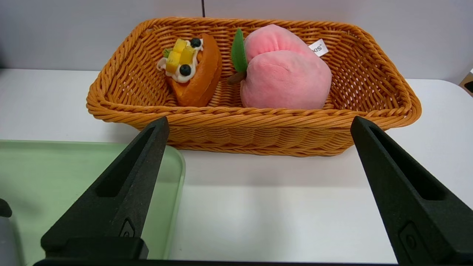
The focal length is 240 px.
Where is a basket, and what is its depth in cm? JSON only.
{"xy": [130, 98], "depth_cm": 25.2}
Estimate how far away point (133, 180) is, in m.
0.083
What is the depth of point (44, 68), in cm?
39.2
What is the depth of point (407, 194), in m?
0.080
